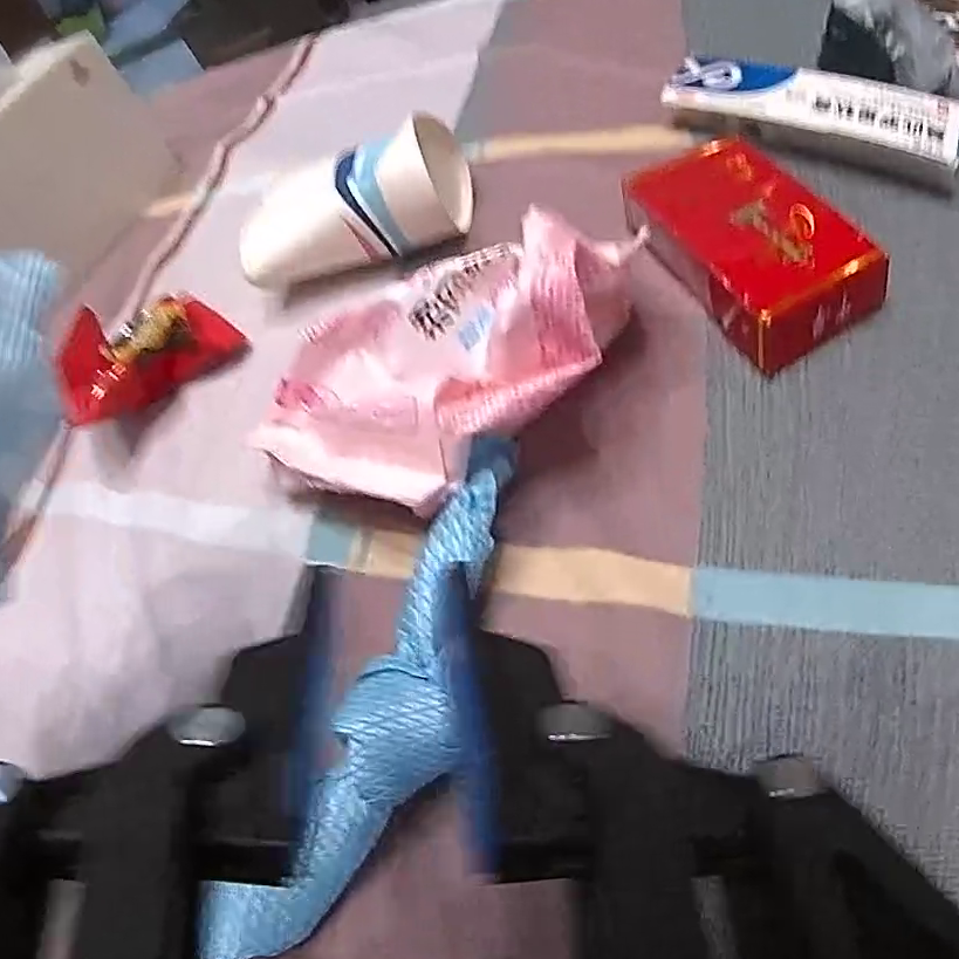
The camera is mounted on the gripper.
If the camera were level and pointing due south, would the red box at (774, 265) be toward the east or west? west
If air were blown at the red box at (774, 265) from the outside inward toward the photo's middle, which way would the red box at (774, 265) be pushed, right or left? left
